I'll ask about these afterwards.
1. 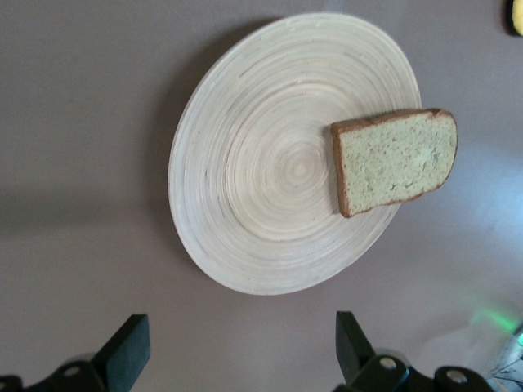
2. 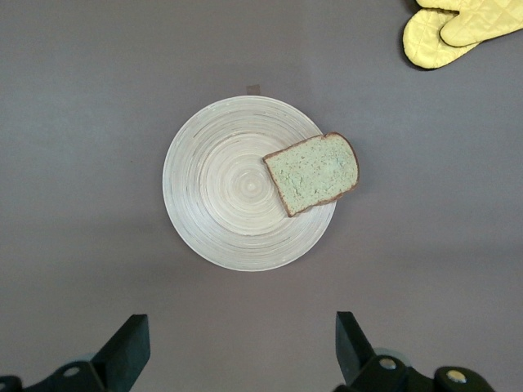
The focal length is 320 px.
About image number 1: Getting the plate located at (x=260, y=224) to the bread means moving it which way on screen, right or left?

right

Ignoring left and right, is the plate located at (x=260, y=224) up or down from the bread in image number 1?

down

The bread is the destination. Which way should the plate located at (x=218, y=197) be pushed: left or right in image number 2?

right

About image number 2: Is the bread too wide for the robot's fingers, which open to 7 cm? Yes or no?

yes

